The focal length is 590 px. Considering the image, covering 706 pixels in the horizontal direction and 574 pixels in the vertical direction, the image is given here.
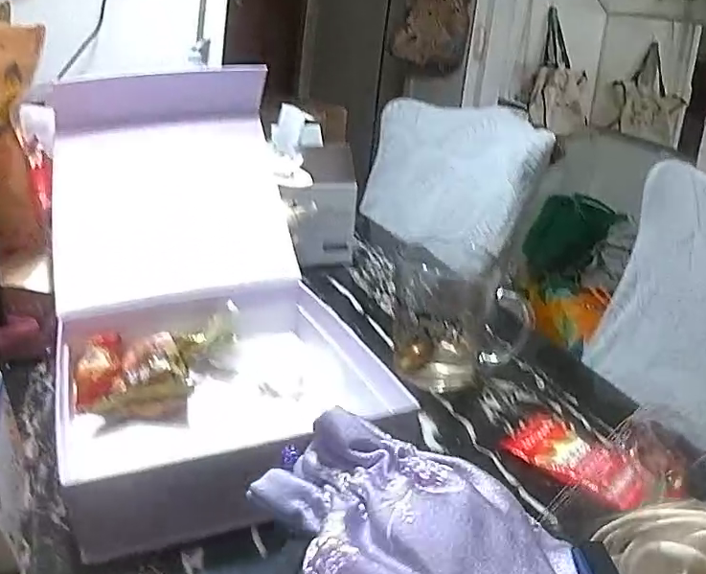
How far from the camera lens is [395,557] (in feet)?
0.299

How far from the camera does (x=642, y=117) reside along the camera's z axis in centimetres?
238.0

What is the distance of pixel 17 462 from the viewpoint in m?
0.333

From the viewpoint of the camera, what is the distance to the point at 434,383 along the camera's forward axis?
1.570ft

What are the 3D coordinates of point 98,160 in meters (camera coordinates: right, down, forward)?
(-0.250, -0.131, 0.534)

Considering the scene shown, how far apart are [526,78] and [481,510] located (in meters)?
2.304

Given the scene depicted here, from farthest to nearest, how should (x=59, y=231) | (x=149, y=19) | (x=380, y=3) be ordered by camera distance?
(x=380, y=3), (x=149, y=19), (x=59, y=231)

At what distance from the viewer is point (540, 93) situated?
6.924 feet

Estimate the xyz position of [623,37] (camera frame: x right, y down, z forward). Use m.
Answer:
(1.127, -1.161, 2.258)

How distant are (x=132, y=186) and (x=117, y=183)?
0.052 feet

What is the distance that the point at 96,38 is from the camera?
3.274 feet

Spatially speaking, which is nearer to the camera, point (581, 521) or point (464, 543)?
point (464, 543)

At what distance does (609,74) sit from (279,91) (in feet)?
7.723

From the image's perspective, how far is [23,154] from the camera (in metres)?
0.457

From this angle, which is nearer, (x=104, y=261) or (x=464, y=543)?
(x=464, y=543)

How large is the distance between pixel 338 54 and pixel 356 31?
0.790 ft

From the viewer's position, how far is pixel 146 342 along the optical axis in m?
0.438

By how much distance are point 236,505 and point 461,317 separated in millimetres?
225

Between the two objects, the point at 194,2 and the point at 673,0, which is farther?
the point at 673,0

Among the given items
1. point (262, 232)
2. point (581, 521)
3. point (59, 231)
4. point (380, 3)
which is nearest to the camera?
point (581, 521)

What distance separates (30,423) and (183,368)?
0.443ft

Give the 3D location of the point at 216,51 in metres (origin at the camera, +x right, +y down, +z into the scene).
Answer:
(-0.286, -0.488, 1.121)

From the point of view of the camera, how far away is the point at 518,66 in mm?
2110
